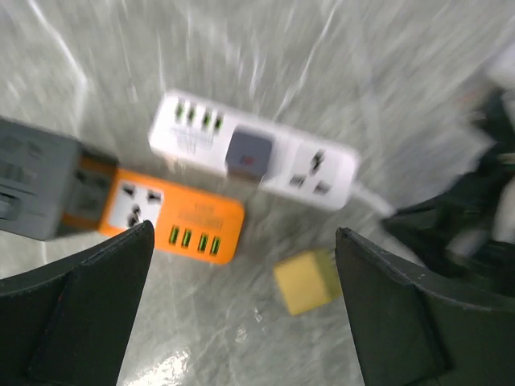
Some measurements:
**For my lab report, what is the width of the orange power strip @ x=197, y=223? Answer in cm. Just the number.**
4.9

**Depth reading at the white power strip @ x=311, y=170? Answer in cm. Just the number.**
24.7

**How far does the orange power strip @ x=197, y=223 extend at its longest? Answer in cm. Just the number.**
10.0

